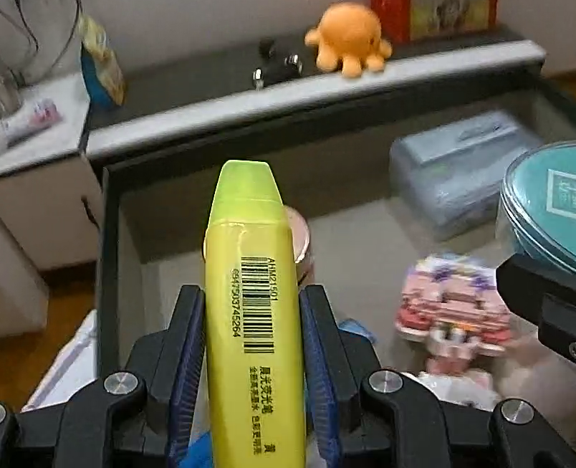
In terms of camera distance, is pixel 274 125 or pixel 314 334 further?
pixel 274 125

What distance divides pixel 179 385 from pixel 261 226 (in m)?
0.051

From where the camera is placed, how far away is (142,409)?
0.248 feet

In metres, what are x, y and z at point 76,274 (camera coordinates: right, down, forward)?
(-0.592, 0.127, 1.143)

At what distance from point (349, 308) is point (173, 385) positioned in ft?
0.472

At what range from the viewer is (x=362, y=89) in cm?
89.1

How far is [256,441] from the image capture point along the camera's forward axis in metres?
0.091

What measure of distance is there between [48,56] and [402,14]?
0.934m

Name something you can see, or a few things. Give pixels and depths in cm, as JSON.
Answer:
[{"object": "dark box", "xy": [114, 228], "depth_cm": 21.3}, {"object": "upright yellow highlighter", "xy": [254, 329], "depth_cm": 10.4}]

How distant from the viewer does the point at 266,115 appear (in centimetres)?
87.9

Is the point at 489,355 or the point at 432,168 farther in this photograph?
the point at 432,168

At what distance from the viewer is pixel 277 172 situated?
0.241 metres

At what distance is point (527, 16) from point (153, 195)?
1552 millimetres

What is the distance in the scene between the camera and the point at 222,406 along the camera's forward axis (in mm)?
93

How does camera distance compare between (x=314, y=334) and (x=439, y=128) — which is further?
(x=439, y=128)

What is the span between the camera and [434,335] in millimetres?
161

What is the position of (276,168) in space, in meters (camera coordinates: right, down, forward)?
(-0.006, -0.036, 0.240)

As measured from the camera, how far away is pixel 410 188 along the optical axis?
23.4 centimetres
